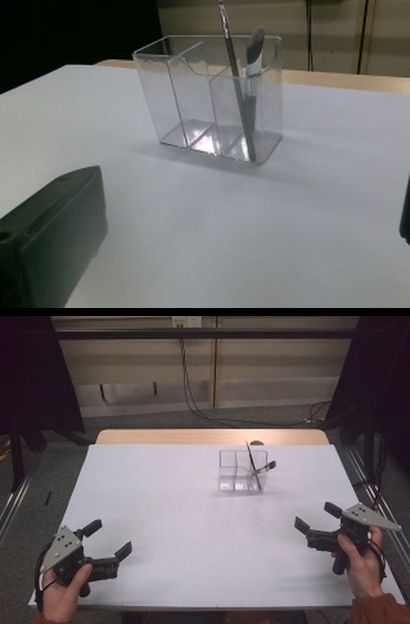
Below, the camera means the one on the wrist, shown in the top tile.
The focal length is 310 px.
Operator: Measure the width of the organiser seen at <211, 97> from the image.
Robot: 13.3 centimeters
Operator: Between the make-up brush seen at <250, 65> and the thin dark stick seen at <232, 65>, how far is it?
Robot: 6.0 centimeters
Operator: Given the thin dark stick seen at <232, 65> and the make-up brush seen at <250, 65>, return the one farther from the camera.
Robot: the thin dark stick
